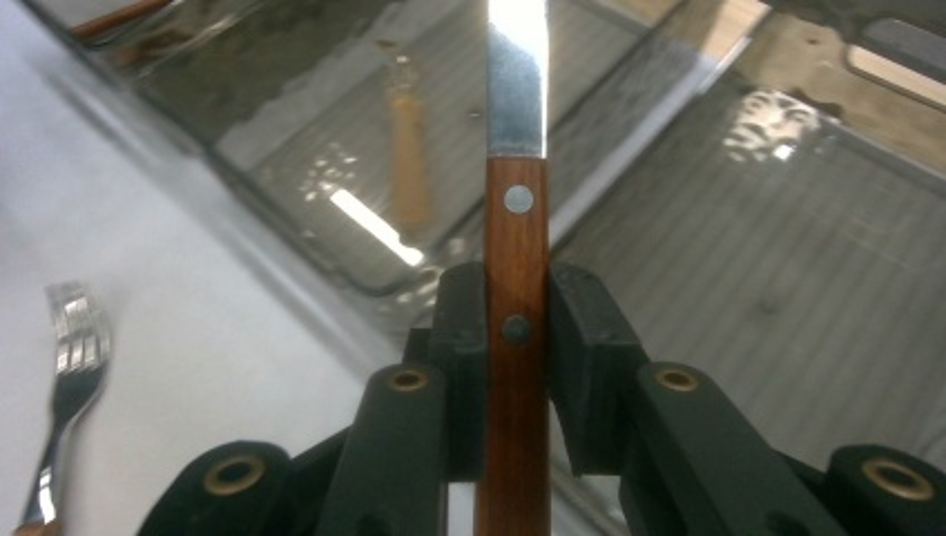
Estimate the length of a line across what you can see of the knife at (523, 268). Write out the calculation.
Actual span ≈ 1.1 cm
Endpoints: (487, 268), (547, 268)
Apparent span = 547 − 487 = 60 px
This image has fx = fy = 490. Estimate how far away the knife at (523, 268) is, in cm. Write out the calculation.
Distance = focal length × actual span / apparent span = 490 × 1.1 / 60 = 9.0 cm
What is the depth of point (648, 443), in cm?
6.2
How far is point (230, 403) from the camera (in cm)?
21.9
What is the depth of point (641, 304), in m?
0.227
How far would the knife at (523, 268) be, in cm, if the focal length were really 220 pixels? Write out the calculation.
Distance = focal length × actual span / apparent span = 220 × 1.1 / 60 = 4.0 cm
